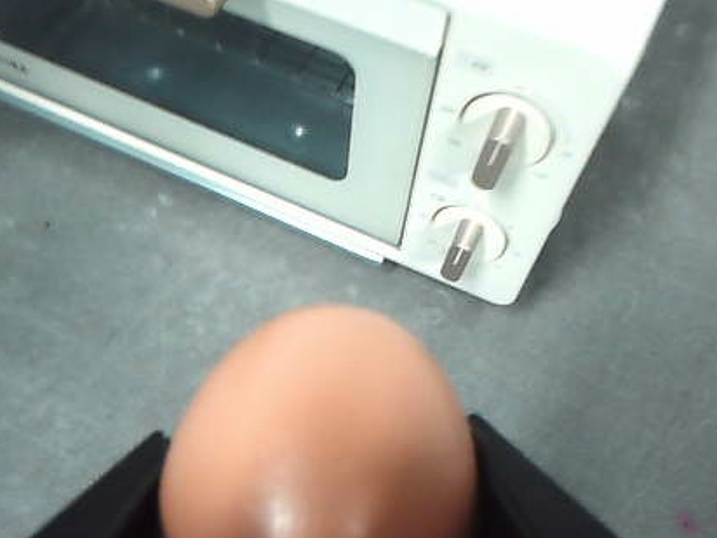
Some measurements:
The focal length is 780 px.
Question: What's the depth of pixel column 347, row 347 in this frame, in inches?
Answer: about 4 inches

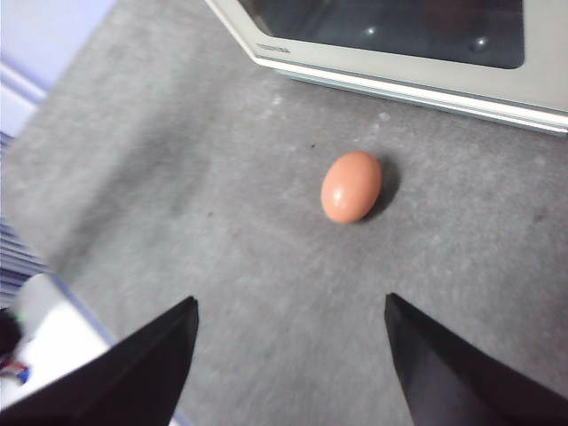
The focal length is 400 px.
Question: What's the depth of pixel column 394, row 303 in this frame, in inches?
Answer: about 4 inches

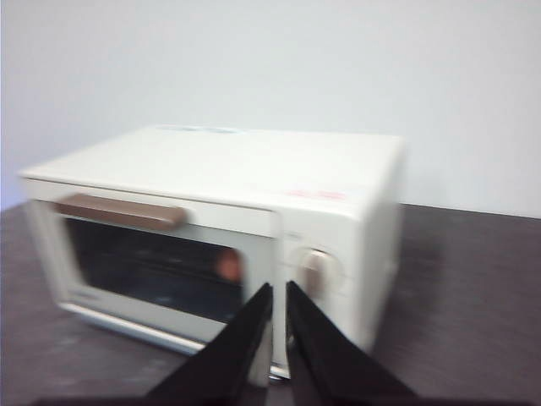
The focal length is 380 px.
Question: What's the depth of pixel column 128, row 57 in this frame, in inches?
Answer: about 31 inches

